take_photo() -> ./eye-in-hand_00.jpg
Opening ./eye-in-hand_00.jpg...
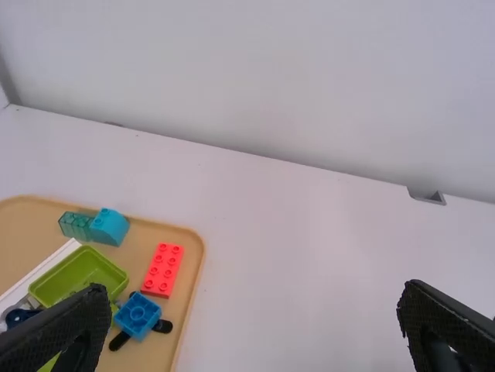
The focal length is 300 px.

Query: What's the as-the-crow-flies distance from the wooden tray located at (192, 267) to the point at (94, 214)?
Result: ~0.150 m
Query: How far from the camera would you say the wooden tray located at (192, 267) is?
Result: ~0.363 m
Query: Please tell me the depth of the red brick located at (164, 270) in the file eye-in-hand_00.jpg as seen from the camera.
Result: ~0.344 m
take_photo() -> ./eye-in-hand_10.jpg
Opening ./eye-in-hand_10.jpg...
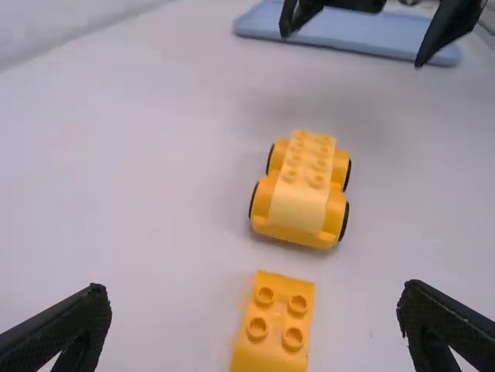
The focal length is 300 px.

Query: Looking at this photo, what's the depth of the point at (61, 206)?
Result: ~0.212 m
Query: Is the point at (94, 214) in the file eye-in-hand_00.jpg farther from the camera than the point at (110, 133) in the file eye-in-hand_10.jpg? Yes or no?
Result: yes
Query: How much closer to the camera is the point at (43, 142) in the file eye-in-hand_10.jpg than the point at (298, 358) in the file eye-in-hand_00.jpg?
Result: 0.047 m
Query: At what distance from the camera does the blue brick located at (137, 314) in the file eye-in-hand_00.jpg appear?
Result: ~0.293 m
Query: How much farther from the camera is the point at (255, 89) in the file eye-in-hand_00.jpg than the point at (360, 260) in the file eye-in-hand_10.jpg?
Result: 0.287 m
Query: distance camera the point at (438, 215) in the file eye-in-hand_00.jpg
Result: ~0.504 m
